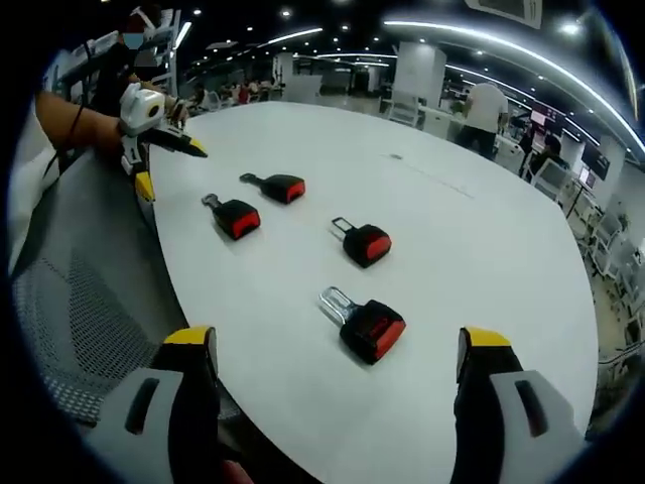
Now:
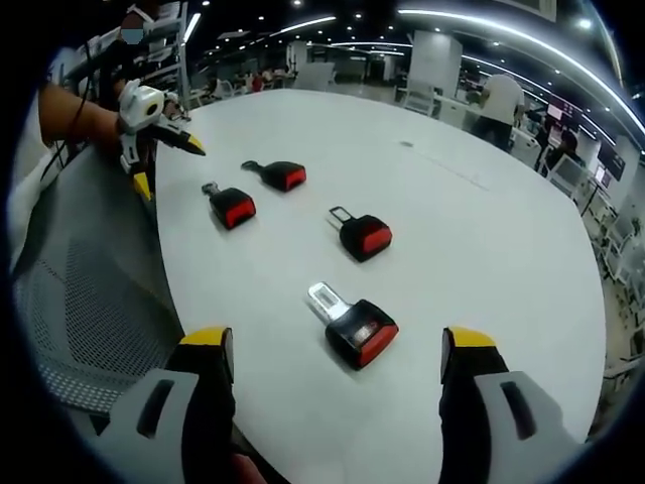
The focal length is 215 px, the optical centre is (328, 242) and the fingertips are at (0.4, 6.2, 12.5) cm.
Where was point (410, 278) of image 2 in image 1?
[411, 281]
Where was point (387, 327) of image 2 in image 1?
[396, 323]
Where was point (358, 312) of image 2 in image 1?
[370, 311]
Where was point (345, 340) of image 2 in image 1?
[361, 338]
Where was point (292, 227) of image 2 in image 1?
[296, 237]
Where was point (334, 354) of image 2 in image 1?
[348, 351]
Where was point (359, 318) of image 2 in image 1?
[372, 317]
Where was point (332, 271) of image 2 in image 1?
[337, 277]
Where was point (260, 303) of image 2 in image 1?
[271, 308]
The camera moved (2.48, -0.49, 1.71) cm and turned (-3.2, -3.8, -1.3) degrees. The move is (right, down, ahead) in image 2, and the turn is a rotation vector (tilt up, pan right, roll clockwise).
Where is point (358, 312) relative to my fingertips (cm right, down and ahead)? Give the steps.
Match in image 1: (370, 311)
Lens distortion: small
Without the rotation = (370, 311) rotated by (3.2, 3.8, 1.3) degrees = (383, 300)
Parallax in x = 383 − 358 = 25 px
Pixels from centre = 383 − 328 = 55 px
Depth = (focal length × move right − pixels from centre × move ahead) / parallax = (215 × 2.48 − 55 × 1.71) / 25 = (533.2 − 94.05) / 25 = 439.15 / 25 = 17.6 cm
Right of the camera ≈ 2.5 cm
Down from the camera ≈ 5.9 cm
Offset = (right, down, depth) − fingertips = (2.5, 5.9, 17.6) − (0.4, 6.2, 12.5) = (2.1, -0.3, 5.1) cm
If I closed now, would that point be between the fingertips? no
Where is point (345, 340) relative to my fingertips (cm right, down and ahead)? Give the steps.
Match in image 1: (361, 338)
Lens distortion: small
Without the rotation = (361, 338) rotated by (3.2, 3.8, 1.3) degrees = (373, 326)
Parallax in x = 373 − 345 = 28 px
Pixels from centre = 373 − 328 = 45 px
Depth = (focal length × move right − pixels from centre × move ahead) / parallax = (215 × 2.48 − 45 × 1.71) / 28 = (533.2 − 76.95) / 28 = 456.25 / 28 = 16.3 cm
Right of the camera ≈ 1.4 cm
Down from the camera ≈ 8.0 cm
Offset = (right, down, depth) − fingertips = (1.4, 8.0, 16.3) − (0.4, 6.2, 12.5) = (1.0, 1.8, 3.8) cm
If I closed now, would that point be between the fingertips? no
